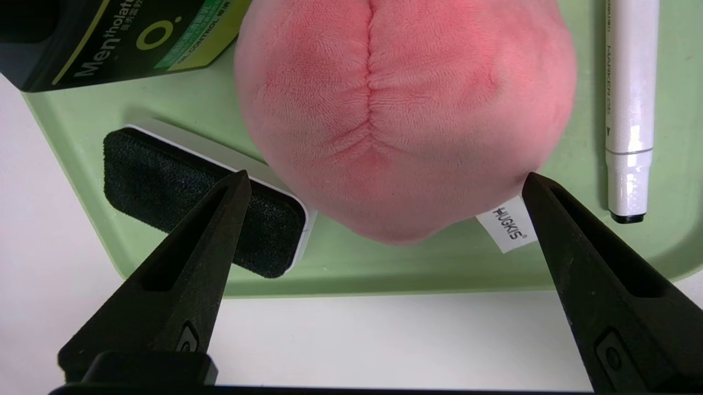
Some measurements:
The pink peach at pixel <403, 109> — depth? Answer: 0.109 meters
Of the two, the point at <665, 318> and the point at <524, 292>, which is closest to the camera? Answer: the point at <665, 318>
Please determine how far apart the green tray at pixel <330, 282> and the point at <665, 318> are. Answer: 0.194 meters
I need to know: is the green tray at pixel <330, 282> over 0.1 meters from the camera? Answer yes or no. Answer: yes
